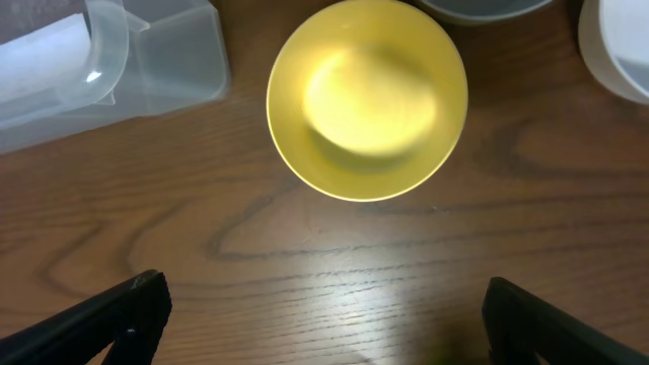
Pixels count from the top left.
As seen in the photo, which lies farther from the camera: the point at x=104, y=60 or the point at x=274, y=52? point at x=274, y=52
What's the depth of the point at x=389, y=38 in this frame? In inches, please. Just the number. 8.5
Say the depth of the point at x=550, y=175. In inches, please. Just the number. 8.6
